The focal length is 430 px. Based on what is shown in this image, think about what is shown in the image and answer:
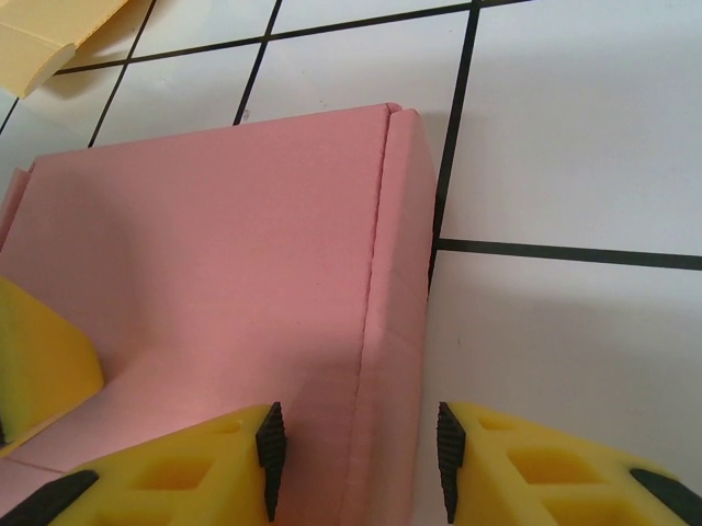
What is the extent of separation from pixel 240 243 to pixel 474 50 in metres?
0.113

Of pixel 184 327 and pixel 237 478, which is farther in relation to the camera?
pixel 184 327

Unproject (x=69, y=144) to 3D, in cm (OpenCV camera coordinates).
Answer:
(-16.1, -7.1, 24.6)

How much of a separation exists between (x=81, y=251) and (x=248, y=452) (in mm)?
112

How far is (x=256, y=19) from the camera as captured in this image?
217 millimetres

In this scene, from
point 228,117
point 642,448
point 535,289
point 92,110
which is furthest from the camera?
point 92,110

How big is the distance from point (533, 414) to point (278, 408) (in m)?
0.069

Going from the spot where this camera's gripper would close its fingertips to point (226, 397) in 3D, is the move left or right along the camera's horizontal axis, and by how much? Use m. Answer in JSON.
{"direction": "left", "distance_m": 0.033}

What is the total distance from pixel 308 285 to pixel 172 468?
2.06 inches

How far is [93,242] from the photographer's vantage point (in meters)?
0.144

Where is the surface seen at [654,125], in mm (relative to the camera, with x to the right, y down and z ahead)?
(89, -42, 126)

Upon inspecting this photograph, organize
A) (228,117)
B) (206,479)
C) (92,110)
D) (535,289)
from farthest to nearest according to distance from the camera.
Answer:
(92,110) > (228,117) > (535,289) > (206,479)

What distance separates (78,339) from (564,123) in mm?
155

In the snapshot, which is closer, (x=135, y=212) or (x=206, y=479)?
(x=206, y=479)

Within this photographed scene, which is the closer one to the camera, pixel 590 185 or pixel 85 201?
pixel 590 185

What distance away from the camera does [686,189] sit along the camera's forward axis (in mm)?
117

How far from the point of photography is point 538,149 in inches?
5.41

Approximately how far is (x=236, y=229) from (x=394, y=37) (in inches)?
4.38

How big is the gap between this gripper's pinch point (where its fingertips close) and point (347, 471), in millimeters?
10

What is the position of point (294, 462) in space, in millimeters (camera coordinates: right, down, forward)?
(-13, 44, 96)

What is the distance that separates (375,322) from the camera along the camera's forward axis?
10.1 cm

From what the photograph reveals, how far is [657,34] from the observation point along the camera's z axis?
0.443 feet

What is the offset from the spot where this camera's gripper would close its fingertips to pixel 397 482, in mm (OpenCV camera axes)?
(10, 20, 16)

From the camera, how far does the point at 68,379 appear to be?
0.097 metres

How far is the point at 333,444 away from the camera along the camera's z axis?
0.311 feet

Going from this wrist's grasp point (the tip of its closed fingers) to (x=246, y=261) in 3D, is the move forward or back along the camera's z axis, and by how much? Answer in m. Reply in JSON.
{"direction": "forward", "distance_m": 0.026}

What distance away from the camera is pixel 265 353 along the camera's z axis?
0.108 meters
